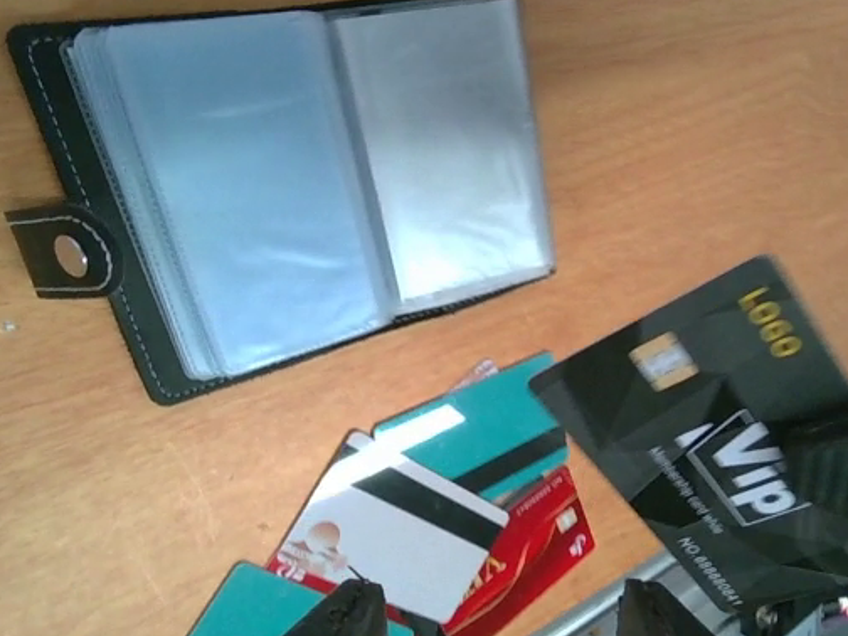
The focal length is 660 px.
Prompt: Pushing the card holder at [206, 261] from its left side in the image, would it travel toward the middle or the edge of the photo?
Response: the middle

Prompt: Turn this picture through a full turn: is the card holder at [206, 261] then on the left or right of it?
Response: left

